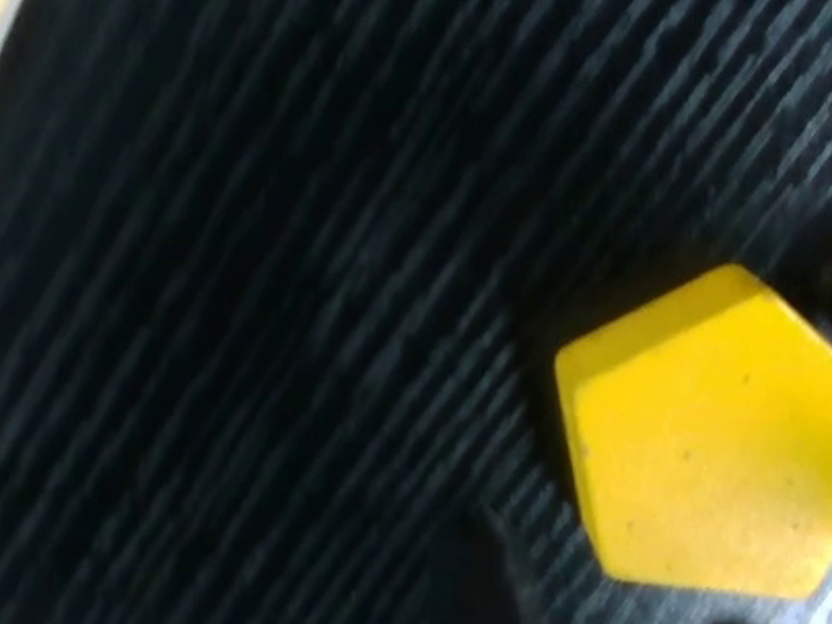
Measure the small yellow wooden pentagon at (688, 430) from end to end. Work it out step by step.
Actual size ≈ 3.6 cm
Edges: (588, 334), (829, 565)
Size in pixels = √((829 - 588)² + (565 - 334)²) = 334 px
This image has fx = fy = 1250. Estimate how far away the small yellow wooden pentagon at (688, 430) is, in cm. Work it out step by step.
Depth = focal length · actual size / size in pixels = 1250 · 3.6 / 334 = 13.5 cm
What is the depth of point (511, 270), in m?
0.14
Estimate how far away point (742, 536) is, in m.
0.14
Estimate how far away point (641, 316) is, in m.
0.14
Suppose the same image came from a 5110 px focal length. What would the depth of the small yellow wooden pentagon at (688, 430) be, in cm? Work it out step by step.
Depth = focal length · actual size / size in pixels = 5110 · 3.6 / 334 = 55.1 cm
